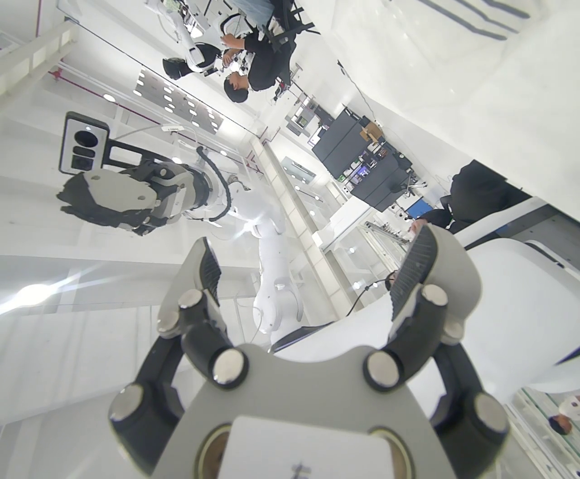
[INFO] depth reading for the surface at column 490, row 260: 0.3 metres
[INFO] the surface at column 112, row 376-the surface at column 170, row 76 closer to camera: the surface at column 170, row 76
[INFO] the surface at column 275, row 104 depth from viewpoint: 5.6 metres
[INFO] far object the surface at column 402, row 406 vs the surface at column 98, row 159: the surface at column 98, row 159
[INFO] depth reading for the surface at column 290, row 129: 5.8 metres
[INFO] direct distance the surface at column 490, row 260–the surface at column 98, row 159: 0.5 metres
